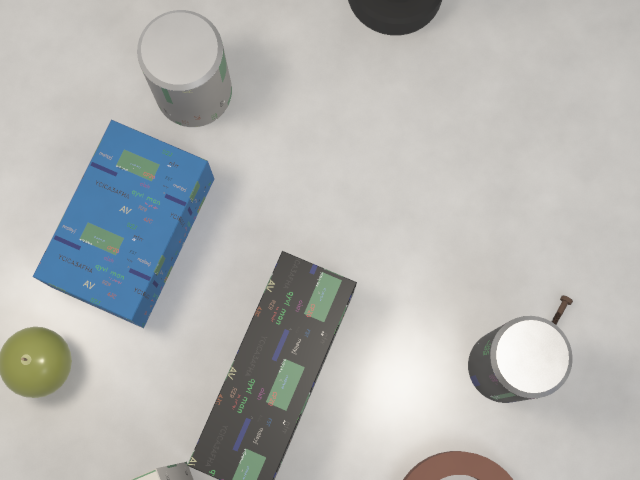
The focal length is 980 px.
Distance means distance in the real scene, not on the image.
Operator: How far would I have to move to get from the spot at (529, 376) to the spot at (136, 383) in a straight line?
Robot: Just about 35 centimeters.
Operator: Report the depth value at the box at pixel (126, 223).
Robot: Approximately 86 centimeters.
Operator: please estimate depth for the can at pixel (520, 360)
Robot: Close to 78 centimeters.
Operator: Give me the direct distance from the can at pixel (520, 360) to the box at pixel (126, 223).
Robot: approx 36 centimeters
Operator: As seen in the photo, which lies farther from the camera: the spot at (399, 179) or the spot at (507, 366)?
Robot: That would be the spot at (399, 179).
